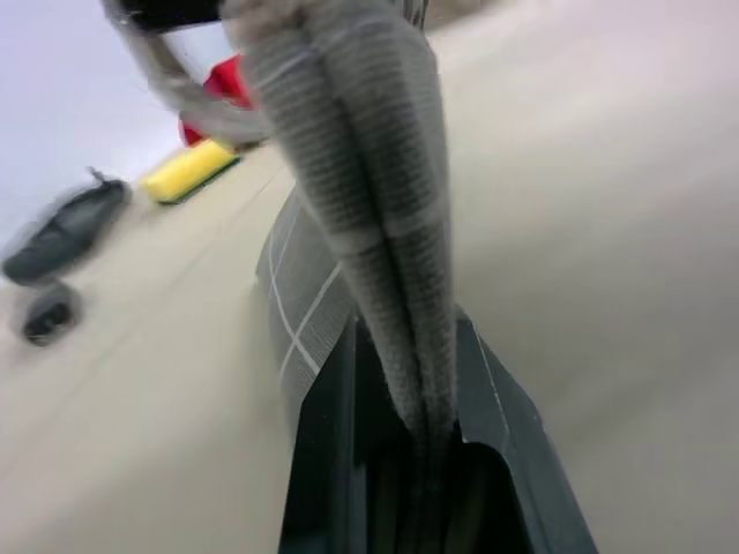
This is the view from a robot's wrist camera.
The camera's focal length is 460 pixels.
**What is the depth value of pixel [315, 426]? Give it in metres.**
It's 0.061 m away.

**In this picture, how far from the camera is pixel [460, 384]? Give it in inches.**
2.6 in.

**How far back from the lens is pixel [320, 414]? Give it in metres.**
It's 0.063 m away.

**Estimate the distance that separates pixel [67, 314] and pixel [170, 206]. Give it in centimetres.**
~20.0 cm

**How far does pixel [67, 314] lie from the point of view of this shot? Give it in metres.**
Depth: 0.335 m.

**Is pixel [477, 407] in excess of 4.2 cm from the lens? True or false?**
true

